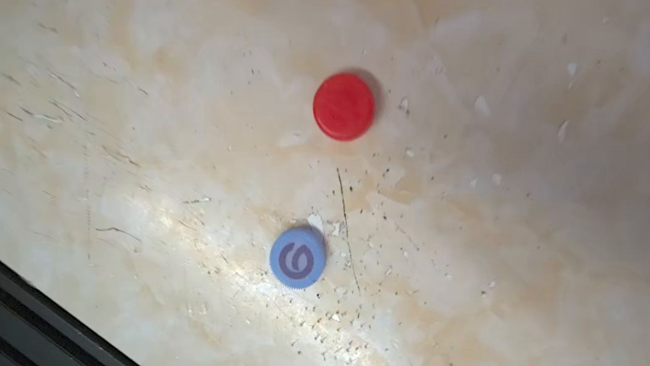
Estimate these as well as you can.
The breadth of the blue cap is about 1.2 inches.
